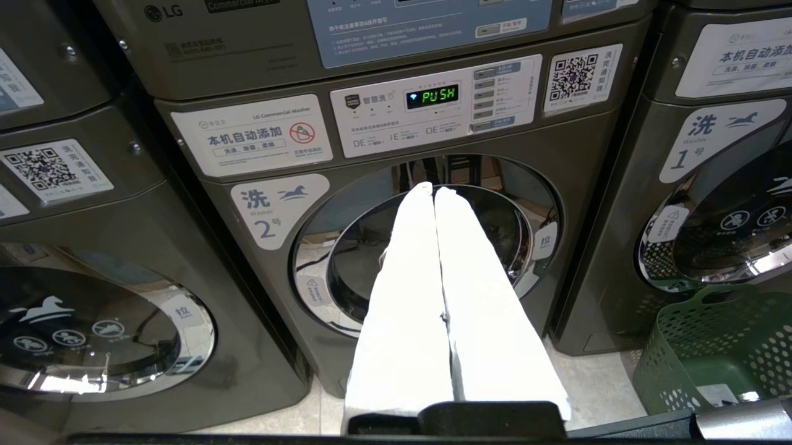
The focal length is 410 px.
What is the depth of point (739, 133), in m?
0.640
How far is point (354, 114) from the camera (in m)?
0.530
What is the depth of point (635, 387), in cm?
112.2
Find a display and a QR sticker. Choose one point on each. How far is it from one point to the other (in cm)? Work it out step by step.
Display: pixel (441, 94), depth ≈ 53.2 cm
QR sticker: pixel (53, 165), depth ≈ 52.8 cm
Offset across the image ≈ 51.7 cm
Depth offset = 53.2 − 52.8 = 0.4 cm
Total distance = √(offset across the image² + depth offset²) = √(51.7² + 0.4²) = 51.7 cm
